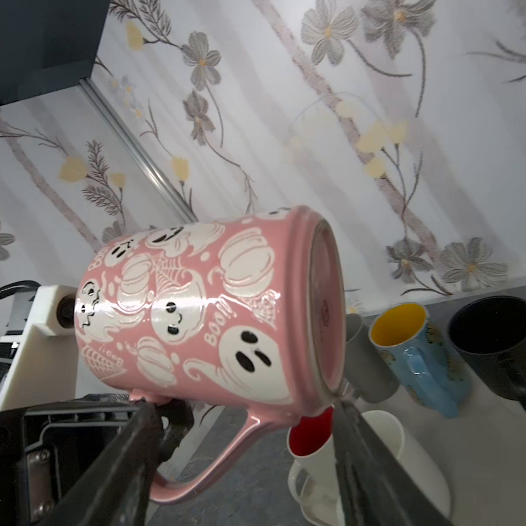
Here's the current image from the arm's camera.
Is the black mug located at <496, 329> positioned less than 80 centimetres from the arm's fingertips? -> yes
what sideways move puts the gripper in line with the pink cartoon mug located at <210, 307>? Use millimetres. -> 10 millimetres left
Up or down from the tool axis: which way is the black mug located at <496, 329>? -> down
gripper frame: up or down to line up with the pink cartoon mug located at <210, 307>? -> up
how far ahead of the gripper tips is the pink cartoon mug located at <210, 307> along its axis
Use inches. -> roughly 0.9 inches
